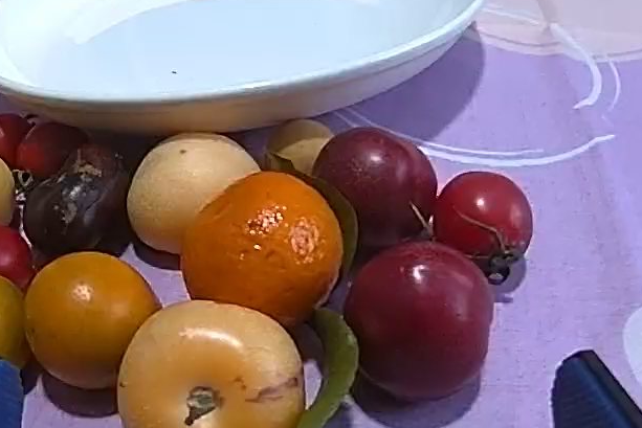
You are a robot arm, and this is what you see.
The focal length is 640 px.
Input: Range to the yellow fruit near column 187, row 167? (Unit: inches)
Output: 8.1 inches
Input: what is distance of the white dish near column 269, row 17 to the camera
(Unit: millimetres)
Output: 341 millimetres
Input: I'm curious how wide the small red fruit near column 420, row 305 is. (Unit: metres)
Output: 0.035 metres
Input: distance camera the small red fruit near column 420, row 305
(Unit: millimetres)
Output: 149 millimetres
